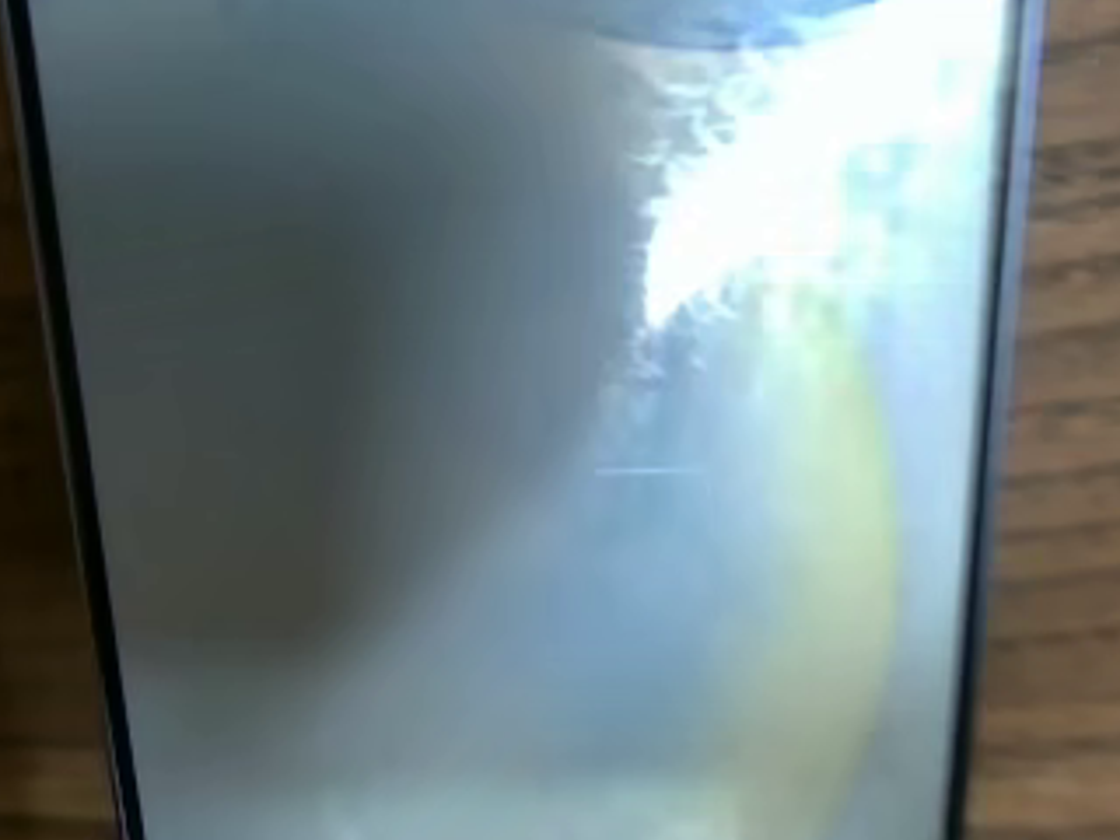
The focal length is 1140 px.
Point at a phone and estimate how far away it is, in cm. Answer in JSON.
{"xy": [526, 225], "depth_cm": 8.7}
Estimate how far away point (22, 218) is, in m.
0.091
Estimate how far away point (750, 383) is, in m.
0.092
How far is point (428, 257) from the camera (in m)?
0.087
